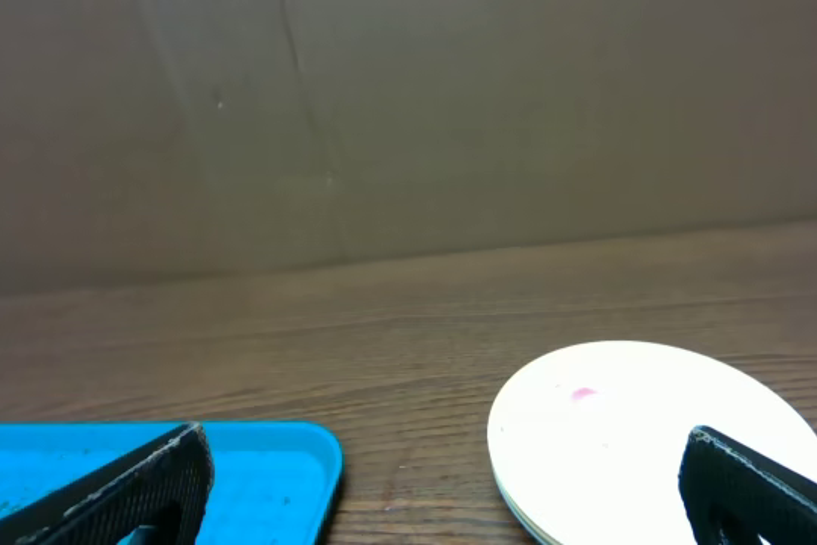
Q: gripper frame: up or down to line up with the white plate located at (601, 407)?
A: Down.
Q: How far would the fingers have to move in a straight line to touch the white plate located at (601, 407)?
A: About 269 mm.
